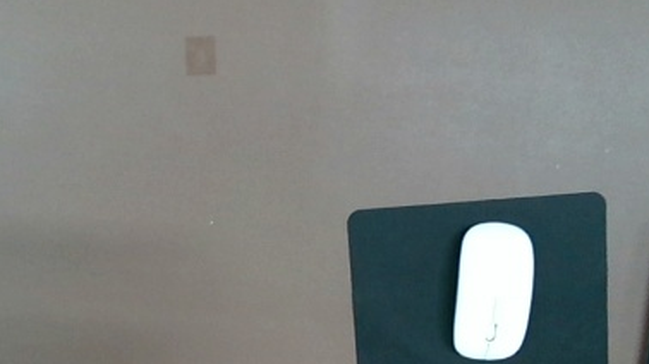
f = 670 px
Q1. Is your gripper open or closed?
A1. Can't tell; no gripper is visible.

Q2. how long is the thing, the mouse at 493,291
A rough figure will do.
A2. 0.11 meters

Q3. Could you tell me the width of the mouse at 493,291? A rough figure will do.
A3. 0.06 meters

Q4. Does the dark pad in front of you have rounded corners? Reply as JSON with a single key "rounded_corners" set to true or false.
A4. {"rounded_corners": true}

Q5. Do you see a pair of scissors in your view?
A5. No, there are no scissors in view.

